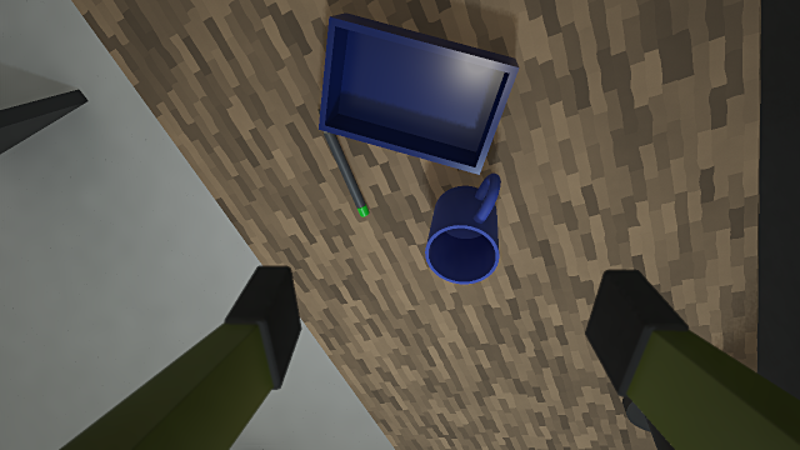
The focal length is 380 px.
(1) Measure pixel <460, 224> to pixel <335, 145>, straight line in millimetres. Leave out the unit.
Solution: 153
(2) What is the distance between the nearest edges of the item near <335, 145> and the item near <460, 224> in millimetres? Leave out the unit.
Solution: 73
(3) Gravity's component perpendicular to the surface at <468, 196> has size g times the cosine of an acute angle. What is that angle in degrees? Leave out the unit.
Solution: 90
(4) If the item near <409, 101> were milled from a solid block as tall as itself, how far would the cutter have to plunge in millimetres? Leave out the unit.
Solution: 37
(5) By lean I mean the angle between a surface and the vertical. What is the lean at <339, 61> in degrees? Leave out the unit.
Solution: 1
